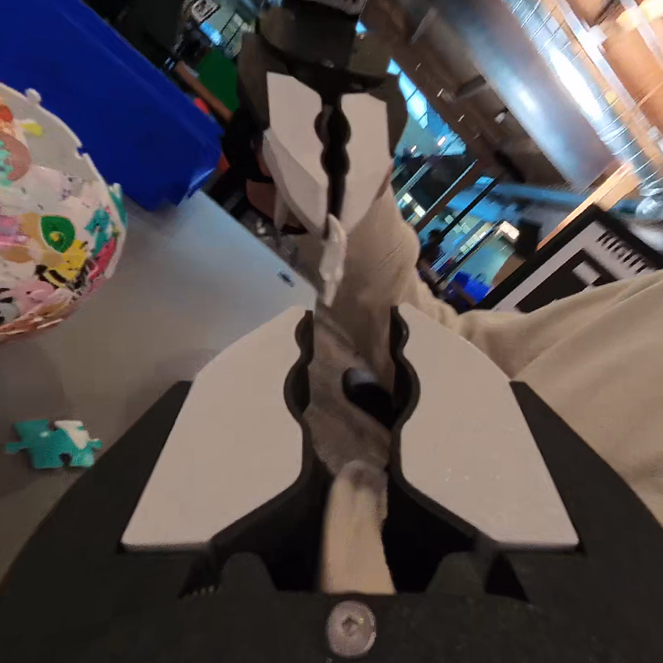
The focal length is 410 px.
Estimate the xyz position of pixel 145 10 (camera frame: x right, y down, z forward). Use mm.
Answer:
(-772, -1346, 1829)

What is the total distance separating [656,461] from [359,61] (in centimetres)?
31.7

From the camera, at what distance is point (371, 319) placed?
399mm

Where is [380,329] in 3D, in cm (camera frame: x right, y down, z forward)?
(5.0, -0.1, 40.4)

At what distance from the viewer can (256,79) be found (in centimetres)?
20.6

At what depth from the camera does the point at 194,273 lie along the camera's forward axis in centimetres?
44.9

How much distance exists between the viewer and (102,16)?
3.92 meters

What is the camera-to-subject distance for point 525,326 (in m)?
0.45

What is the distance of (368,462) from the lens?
1.337ft

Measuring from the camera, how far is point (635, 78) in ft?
11.73

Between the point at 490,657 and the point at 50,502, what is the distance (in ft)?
0.64

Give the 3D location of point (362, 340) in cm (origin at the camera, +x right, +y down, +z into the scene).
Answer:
(3.4, 1.0, 42.1)

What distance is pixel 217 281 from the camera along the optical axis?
1.568 ft

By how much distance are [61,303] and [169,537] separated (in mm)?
137

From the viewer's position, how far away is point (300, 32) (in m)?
0.23
